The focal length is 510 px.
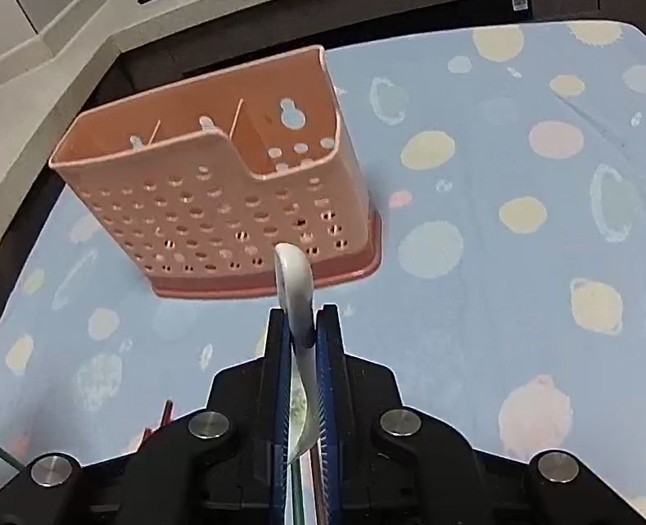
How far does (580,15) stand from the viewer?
66.3 cm

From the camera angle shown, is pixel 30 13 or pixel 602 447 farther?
pixel 30 13

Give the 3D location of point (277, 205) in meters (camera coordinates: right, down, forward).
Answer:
(-0.026, -0.033, 0.296)

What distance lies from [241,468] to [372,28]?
75.9cm

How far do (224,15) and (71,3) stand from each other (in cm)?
37.9

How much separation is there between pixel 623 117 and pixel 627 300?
0.583 ft

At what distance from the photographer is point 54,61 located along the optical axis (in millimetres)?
750

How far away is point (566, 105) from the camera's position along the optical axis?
38.4 cm

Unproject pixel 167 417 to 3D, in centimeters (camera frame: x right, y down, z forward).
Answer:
(-10.1, 10.5, 31.6)

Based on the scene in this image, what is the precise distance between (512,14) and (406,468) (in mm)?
786

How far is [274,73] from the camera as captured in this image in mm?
288

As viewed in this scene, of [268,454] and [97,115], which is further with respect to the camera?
[97,115]

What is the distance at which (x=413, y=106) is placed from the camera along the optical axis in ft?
1.451

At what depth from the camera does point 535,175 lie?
0.350 meters

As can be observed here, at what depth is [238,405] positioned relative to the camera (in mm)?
87

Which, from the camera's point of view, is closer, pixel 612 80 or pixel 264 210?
pixel 264 210

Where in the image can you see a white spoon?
[290,281]

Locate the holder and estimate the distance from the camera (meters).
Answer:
(212, 182), 0.280 meters

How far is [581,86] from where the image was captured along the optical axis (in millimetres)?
392
